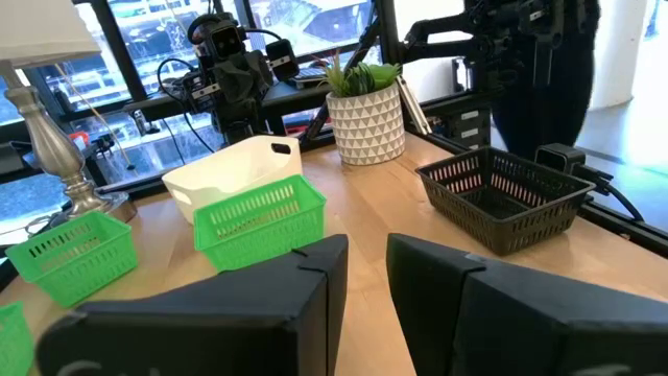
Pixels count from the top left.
How far is pixel (360, 266) from where the picture was taken? Give it in centimeters. Reply in plain English.
Answer: Along the camera's viewing axis, pixel (360, 266) is 36.2cm out.
At what distance from the camera does pixel (606, 162) appear? Give it in centimeters. Reply in plain English.
Answer: The photo places pixel (606, 162) at a depth of 222.2cm.
Could you figure out which of pixel (483, 40) and pixel (611, 133) is farther away? Reply in plain English.
Answer: Of pixel (483, 40) and pixel (611, 133), the camera is farther from pixel (611, 133).
Calculate the distance from pixel (372, 131) to pixel (257, 177). Give it in centimeters. Reply in plain English.
Answer: A straight line from pixel (372, 131) to pixel (257, 177) would be 24.0cm long.
Pixel (257, 177) — depth? Give it in centimeters. Reply in plain English.
Answer: Along the camera's viewing axis, pixel (257, 177) is 66.4cm out.
Report the point-to-point distance between pixel (611, 133) and pixel (360, 266). Give it in centimeters. Reply in plain English.
Answer: Measured point to point, pixel (611, 133) and pixel (360, 266) are 310.2cm apart.
Tell me the distance from the viewpoint to pixel (241, 103). Give it in centimeters. Reply in plain English.
Answer: From the viewpoint of this photo, pixel (241, 103) is 67.4cm away.
So is pixel (372, 131) further from the camera than 30cm, would you say?
Answer: Yes.
